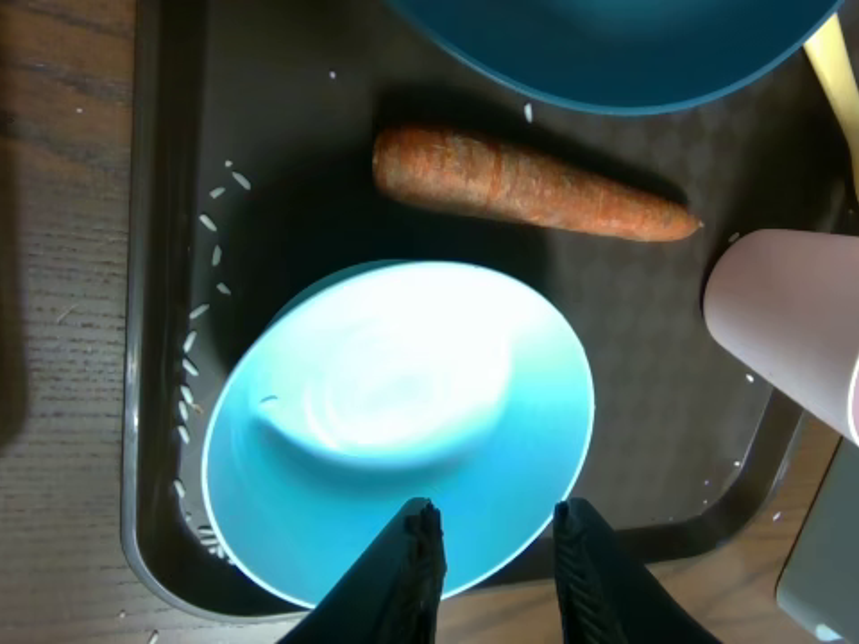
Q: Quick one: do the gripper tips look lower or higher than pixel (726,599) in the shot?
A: In the shot, the gripper tips appear higher than pixel (726,599).
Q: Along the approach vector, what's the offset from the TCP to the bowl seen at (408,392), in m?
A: The forward distance from the fingertips along the gripper's axis to the bowl seen at (408,392) is 0.112 m.
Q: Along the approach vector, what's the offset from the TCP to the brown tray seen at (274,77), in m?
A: The forward distance from the fingertips along the gripper's axis to the brown tray seen at (274,77) is 0.110 m.
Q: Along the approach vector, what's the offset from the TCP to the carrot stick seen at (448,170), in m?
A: The forward distance from the fingertips along the gripper's axis to the carrot stick seen at (448,170) is 0.100 m.
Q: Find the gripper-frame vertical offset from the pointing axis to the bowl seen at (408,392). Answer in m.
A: The up/down move of the end effector in its own frame that lines it up with the bowl seen at (408,392) is 0.046 m down.
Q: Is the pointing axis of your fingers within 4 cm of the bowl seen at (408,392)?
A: no
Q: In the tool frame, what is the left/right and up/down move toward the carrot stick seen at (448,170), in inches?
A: To line the gripper up with the carrot stick seen at (448,170) in its own frame, it should move 0.5 in left and 1.5 in up.
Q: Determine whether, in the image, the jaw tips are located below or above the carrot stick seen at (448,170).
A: In the image, the jaw tips are below the carrot stick seen at (448,170).
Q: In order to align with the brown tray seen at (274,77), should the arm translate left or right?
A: The brown tray seen at (274,77) is positioned to the gripper's left.
